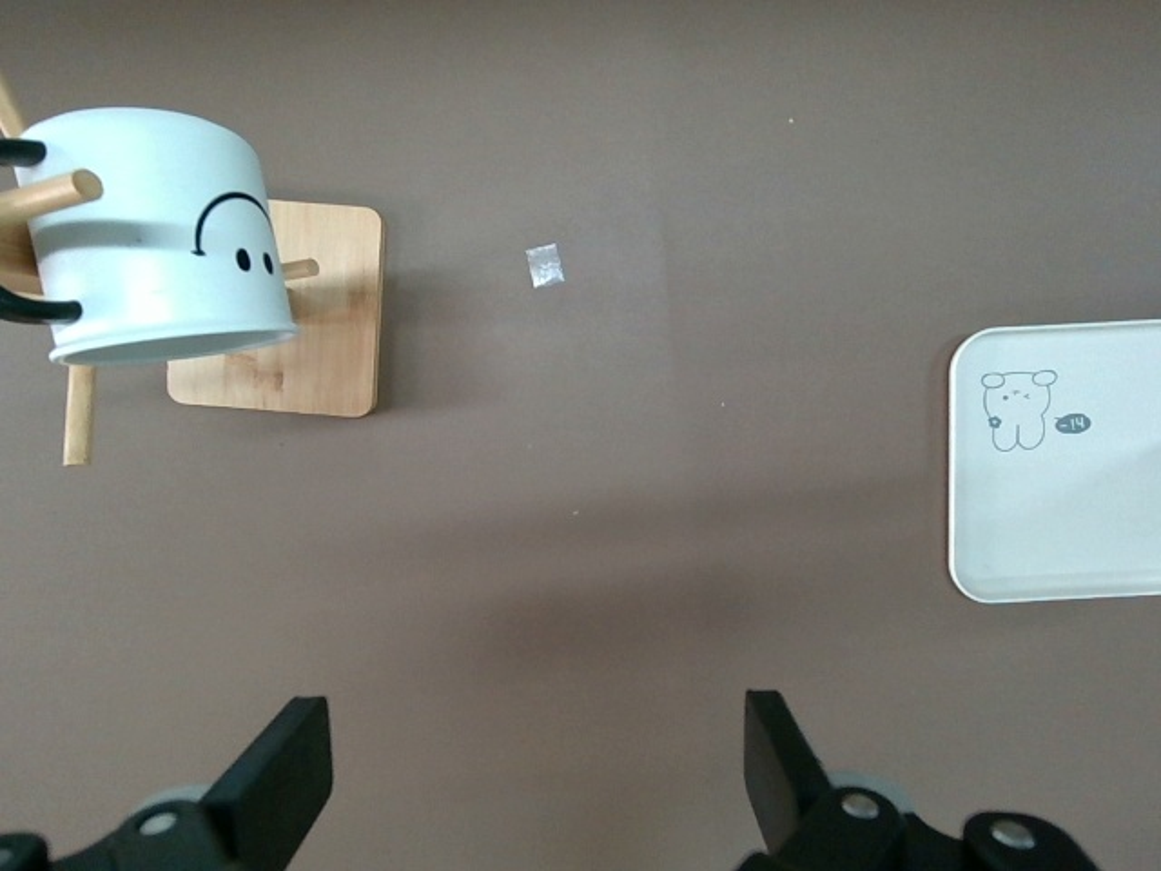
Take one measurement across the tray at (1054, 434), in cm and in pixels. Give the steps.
Real size ≈ 21.7 cm
Opposite edges: (1054, 327), (1054, 597)
Size in pixels = 597 − 327 = 270 px
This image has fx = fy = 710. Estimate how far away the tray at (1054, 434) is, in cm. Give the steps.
Depth = focal length × real size / size in pixels = 710 × 21.7 / 270 = 57.1 cm
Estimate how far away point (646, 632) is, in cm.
57.4
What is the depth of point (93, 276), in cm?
26.0
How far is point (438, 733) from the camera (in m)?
0.58
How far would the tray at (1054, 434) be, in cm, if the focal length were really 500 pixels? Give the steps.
Depth = focal length × real size / size in pixels = 500 × 21.7 / 270 = 40.2 cm
